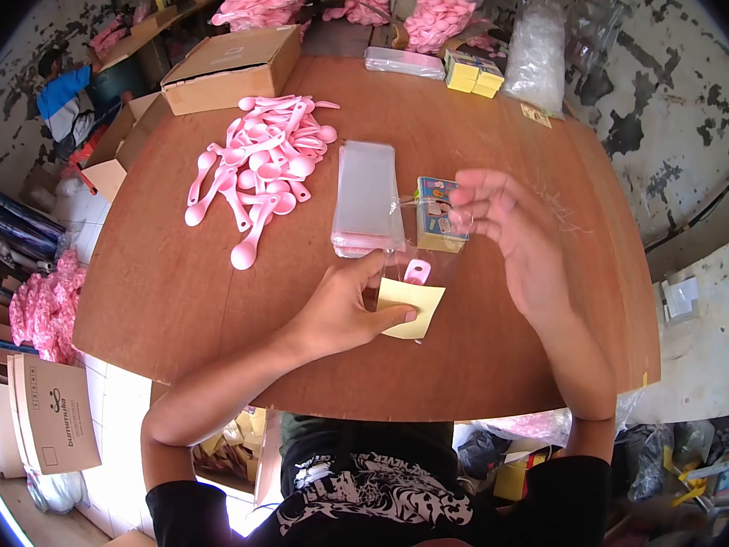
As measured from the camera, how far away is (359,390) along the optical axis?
1.012 ft

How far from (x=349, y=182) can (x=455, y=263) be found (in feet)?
0.61

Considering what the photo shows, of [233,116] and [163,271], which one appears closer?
[163,271]

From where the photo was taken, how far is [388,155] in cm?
41.4

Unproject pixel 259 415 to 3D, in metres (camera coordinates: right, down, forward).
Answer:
(-0.350, 0.468, 0.810)

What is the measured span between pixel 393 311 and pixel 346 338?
5.4cm

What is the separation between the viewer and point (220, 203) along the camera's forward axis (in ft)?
1.24

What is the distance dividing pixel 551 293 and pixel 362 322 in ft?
0.53

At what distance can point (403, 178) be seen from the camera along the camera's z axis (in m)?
0.42

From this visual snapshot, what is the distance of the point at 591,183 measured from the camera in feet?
1.65

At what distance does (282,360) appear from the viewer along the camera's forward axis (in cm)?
24.5

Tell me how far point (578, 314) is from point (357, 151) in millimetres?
449

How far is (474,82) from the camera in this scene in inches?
20.89

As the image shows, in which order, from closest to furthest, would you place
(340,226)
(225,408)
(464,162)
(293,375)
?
(225,408) → (293,375) → (340,226) → (464,162)

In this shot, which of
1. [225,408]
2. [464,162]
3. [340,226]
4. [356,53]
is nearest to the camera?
[225,408]

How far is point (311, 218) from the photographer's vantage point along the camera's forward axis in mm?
383

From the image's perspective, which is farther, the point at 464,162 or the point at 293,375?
the point at 464,162

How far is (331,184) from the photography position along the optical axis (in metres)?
0.41

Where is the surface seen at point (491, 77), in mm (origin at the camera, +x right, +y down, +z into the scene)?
(295, -466, 498)

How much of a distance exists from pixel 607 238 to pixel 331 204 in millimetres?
579

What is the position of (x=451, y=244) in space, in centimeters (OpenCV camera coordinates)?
(11.8, -4.0, 37.3)

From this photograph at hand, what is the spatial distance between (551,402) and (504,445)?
0.95 metres

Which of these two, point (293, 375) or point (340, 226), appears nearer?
point (293, 375)
